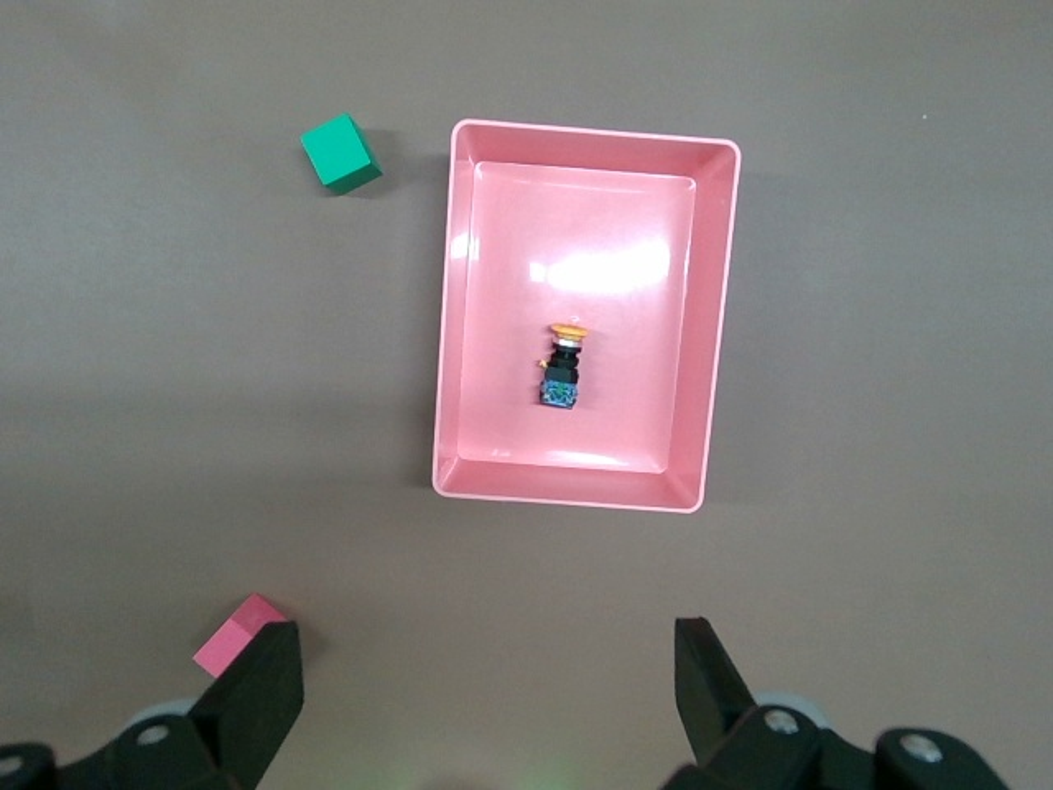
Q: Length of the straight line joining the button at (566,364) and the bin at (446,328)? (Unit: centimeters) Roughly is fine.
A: Approximately 13 cm.
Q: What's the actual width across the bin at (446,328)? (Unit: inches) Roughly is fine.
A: That'd be about 10 in.
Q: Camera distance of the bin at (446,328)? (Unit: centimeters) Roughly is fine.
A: The camera is 57 cm from the bin at (446,328).
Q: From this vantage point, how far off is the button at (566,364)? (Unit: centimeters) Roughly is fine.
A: That's 62 cm.
